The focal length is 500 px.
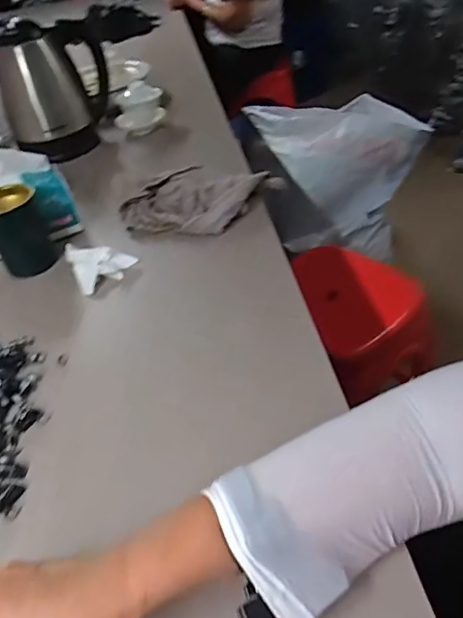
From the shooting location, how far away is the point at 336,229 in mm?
1205

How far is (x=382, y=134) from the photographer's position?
1.156 metres

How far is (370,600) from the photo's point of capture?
1.029ft

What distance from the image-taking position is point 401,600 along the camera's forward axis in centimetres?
31.1

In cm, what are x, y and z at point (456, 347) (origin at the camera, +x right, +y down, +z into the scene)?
(63.4, 11.0, 141.4)

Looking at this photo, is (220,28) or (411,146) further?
(220,28)

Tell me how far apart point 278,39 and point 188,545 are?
6.583 feet

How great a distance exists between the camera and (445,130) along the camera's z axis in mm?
2071

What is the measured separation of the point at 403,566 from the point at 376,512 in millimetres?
49

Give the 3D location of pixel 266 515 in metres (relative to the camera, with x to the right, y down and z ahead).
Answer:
(0.020, 0.121, 0.288)

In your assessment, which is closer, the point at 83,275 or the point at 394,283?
the point at 83,275

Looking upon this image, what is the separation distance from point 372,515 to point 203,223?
0.455 m

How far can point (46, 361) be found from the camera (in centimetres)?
52.4

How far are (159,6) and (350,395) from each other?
63.01 inches

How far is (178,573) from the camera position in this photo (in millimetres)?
277

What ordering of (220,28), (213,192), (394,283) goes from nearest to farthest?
(213,192) → (394,283) → (220,28)

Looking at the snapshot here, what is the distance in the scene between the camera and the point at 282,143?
1238 mm

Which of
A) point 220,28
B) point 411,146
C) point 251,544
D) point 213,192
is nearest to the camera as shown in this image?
point 251,544

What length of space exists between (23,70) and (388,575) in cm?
93.9

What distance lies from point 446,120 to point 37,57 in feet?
5.634

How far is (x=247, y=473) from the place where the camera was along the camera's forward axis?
12.54 inches

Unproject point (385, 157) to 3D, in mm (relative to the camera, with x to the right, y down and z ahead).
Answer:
(355, -347, 1167)
